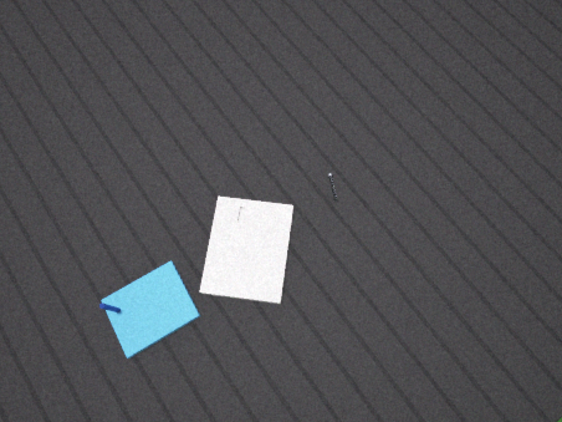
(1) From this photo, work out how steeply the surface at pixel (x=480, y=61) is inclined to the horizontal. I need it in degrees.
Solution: 0°
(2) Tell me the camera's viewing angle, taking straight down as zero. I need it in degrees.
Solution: 18°
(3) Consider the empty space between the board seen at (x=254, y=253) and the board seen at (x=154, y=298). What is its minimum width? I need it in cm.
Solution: 1.0 centimeters
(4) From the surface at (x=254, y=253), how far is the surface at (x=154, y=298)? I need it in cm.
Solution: 10.9 centimeters
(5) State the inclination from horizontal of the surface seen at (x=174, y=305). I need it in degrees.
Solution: 0°
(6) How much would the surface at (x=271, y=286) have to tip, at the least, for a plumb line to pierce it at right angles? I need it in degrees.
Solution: 0°
